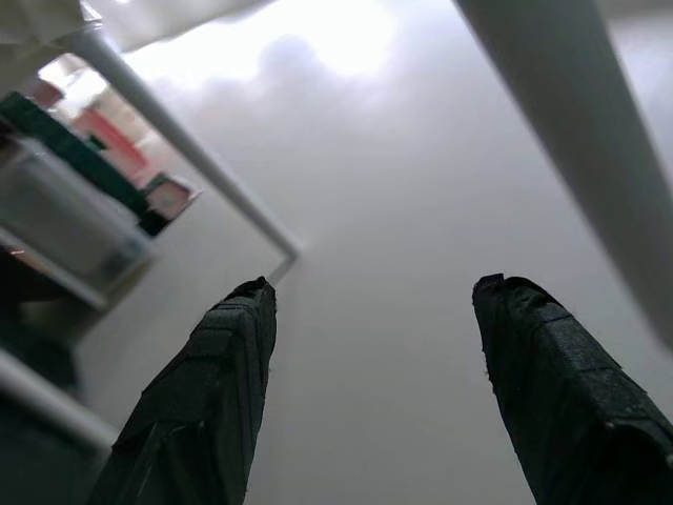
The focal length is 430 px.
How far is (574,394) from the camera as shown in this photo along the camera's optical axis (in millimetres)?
65

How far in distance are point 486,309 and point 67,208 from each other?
0.978 metres

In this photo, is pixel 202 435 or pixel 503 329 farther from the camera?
pixel 503 329

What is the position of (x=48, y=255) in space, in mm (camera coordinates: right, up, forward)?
(-600, -10, 869)

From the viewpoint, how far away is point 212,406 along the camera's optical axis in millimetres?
63

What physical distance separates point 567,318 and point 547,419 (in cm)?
1.8

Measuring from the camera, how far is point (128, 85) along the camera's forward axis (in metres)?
0.610

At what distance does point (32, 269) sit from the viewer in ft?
2.852

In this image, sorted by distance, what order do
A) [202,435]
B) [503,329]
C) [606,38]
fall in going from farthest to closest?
[606,38] > [503,329] > [202,435]

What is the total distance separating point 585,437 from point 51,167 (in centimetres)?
100.2

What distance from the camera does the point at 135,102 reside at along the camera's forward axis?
0.630 metres

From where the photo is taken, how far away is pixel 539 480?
7.3cm

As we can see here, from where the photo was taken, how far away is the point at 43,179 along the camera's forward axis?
0.835 meters

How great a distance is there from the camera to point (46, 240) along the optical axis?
0.860 m

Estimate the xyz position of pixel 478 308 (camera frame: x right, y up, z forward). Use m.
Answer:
(0.034, -0.014, 0.101)

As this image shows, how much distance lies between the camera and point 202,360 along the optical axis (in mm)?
71

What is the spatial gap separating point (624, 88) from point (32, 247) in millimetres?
1010

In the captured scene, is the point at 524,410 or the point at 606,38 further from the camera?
the point at 606,38

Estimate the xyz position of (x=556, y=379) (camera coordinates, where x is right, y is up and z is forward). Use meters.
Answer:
(0.036, -0.021, 0.069)

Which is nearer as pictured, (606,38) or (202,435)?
(202,435)

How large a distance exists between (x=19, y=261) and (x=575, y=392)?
1.045 metres

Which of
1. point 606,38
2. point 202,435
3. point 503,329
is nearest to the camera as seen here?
point 202,435
